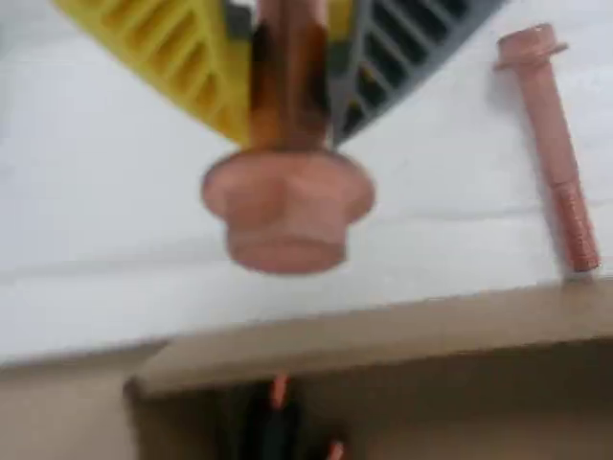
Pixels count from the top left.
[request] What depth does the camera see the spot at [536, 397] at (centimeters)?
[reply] ~27.7 cm
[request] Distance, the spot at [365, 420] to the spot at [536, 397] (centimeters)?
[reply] ~11.0 cm
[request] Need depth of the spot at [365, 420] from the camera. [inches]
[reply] ~11.0 in
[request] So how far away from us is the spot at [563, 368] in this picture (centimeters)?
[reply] ~28.0 cm
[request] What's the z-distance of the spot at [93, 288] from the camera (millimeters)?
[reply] ~305 mm
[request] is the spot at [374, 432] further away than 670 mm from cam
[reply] no
